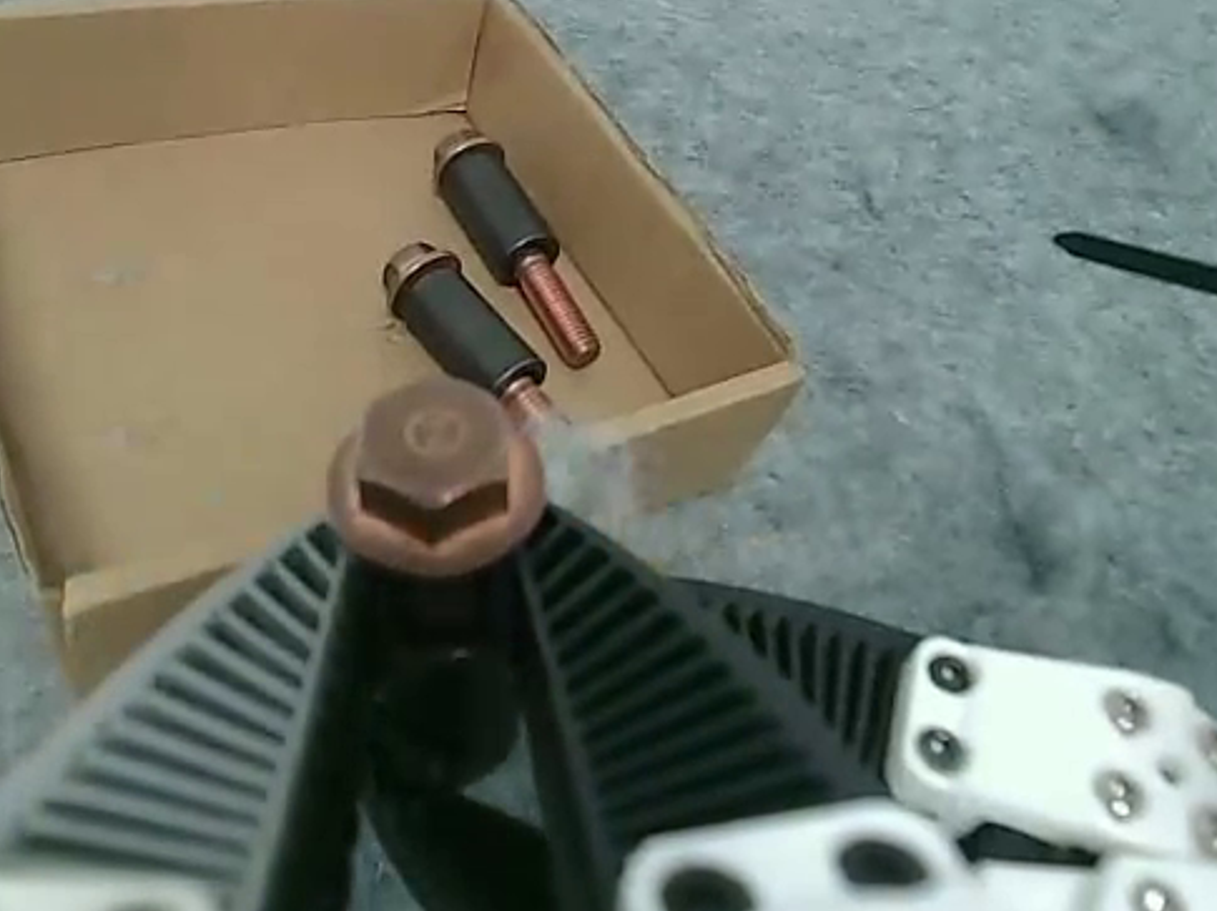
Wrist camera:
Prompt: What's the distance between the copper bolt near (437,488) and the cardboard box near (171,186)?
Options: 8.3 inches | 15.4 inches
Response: 8.3 inches

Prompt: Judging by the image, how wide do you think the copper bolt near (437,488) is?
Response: 0.7 inches

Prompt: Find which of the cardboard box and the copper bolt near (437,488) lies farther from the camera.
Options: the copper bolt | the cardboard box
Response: the cardboard box

